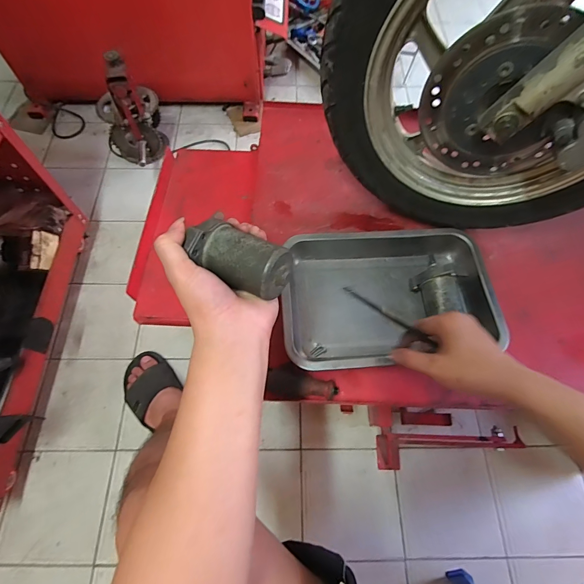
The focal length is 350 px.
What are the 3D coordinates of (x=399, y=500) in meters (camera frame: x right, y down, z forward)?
(0.221, 0.428, 0.715)

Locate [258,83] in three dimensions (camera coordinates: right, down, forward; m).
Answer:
(-0.108, -0.665, 1.107)

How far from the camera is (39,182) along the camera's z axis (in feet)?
2.609

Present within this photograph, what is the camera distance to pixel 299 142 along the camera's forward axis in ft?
2.217

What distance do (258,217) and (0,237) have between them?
0.619m

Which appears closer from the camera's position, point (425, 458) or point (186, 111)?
point (425, 458)

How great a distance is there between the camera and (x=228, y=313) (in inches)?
11.17

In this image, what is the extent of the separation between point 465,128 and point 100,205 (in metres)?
0.958

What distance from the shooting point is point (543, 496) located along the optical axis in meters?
0.695

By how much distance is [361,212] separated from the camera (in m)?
0.621

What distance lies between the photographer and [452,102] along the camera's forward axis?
16.15 inches

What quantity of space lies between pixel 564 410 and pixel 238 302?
297 mm

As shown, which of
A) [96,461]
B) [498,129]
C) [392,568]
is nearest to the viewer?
[498,129]

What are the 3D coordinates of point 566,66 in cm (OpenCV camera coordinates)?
(25.2, -20.7, 31.9)

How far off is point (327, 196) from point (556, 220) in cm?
40.2

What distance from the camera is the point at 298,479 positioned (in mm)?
725

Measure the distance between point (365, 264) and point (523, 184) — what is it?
0.810 ft

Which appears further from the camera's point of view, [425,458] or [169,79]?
[169,79]

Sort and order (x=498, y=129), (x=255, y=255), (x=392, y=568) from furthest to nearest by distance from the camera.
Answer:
(x=392, y=568), (x=498, y=129), (x=255, y=255)

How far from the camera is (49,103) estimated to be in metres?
1.146

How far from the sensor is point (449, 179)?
536 mm

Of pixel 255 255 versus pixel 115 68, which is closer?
pixel 255 255

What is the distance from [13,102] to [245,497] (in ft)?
5.042
